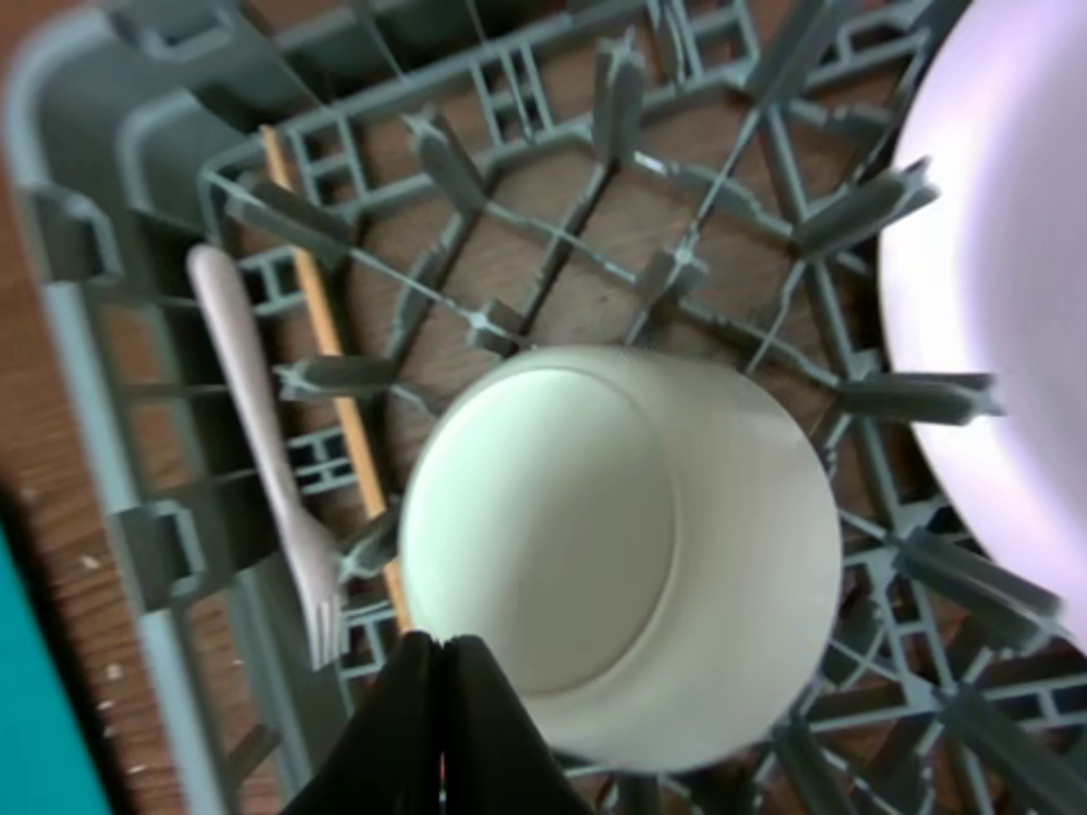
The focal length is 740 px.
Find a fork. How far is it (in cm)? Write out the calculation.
Location: (306, 542)
Edges: (211, 246), (338, 655)
Span in the image = sqrt((338 - 211)^2 + (655 - 246)^2) = 428 px
True span: about 15.8 cm
Depth = focal length * true span / span in the image = 740 * 15.8 / 428 = 27.3 cm
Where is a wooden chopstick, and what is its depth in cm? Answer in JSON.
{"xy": [322, 318], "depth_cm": 26.5}
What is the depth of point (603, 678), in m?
0.160
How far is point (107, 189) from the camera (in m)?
0.237
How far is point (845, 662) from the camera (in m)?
0.232
